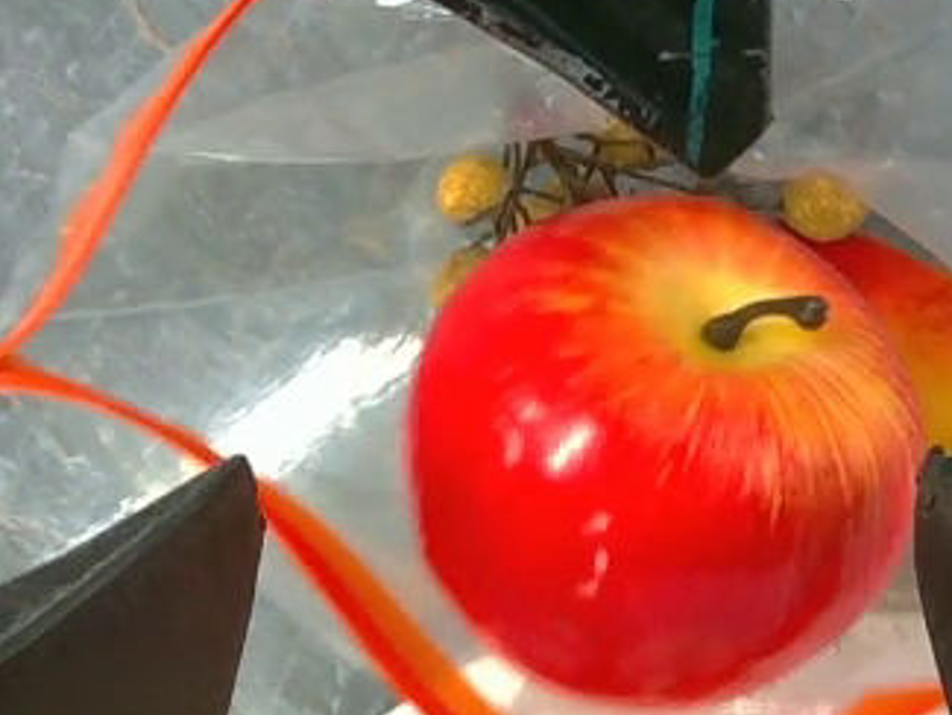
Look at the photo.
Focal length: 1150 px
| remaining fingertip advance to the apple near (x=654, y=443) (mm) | 13 |
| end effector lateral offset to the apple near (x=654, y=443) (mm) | right 10 |
